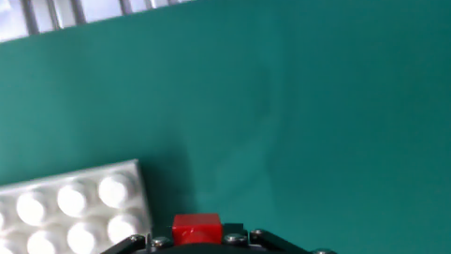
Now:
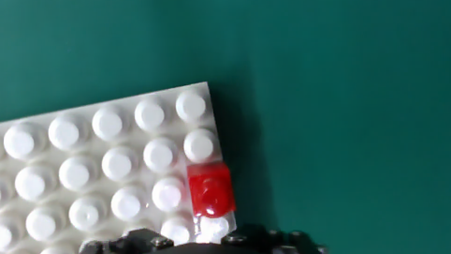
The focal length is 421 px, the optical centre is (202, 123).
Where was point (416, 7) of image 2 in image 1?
[339, 75]
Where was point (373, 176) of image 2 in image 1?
[303, 247]
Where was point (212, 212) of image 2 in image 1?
out of view
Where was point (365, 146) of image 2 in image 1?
[292, 217]
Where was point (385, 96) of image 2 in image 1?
[310, 166]
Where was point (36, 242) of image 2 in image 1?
out of view
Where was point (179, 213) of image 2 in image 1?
out of view
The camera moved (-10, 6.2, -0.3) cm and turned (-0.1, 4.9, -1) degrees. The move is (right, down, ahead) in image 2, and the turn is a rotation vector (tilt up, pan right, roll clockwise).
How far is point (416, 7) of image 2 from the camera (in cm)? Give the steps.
Match in image 1: (339, 75)
Lens distortion: small
With the camera's turn undone = (339, 75) rotated by (0.1, -4.9, 1) degrees = (301, 77)
Shift in x = 301 - 416 = -115 px
Pixels from centre = 301 - 202 = 99 px
Depth = (focal length · move right - pixels from centre · move ahead) / shift = (421 · (-10) - 99 · (-0.3)) / (-115) = (-4210 - (-29.7)) / (-115) = -4180.3 / (-115) = 36.4 cm
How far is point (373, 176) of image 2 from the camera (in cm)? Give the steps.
Match in image 1: (303, 247)
Lens distortion: small
With the camera's turn undone = (303, 247) rotated by (0.1, -4.9, 1) degrees = (263, 246)
Shift in x = 263 - 373 = -110 px
Pixels from centre = 263 - 202 = 61 px
Depth = (focal length · move right - pixels from centre · move ahead) / shift = (421 · (-10) - 61 · (-0.3)) / (-110) = (-4210 - (-18.3)) / (-110) = -4191.7 / (-110) = 38.1 cm
